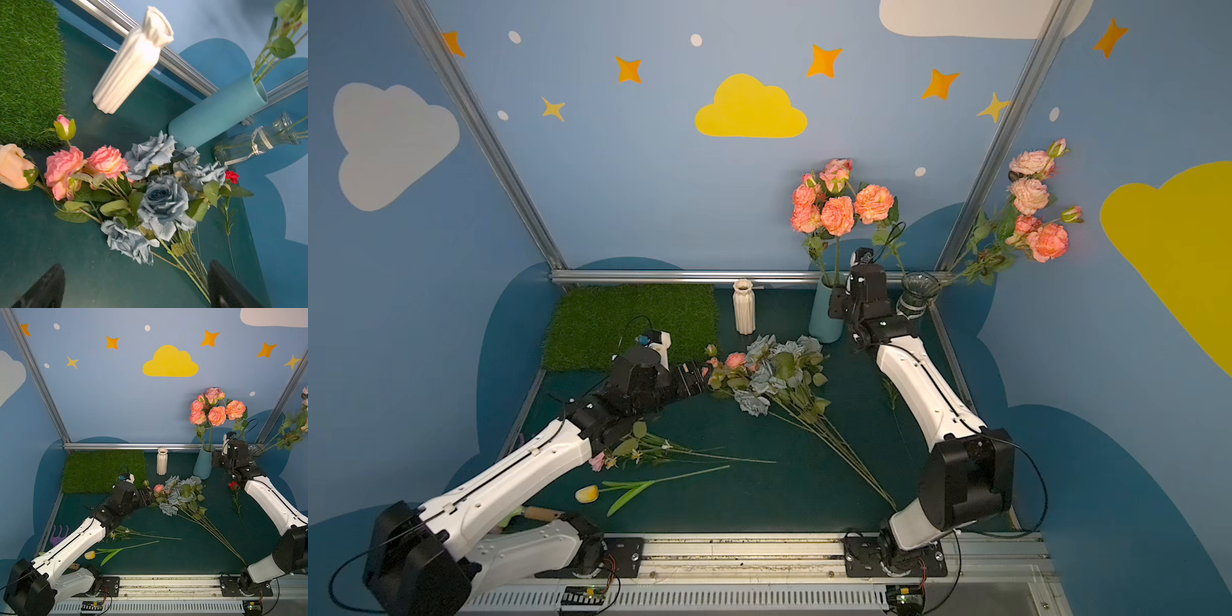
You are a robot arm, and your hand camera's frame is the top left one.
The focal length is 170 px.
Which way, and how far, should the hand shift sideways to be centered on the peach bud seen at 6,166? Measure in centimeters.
14.8 centimeters to the left
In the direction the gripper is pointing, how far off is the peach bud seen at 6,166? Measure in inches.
About 4.5 inches
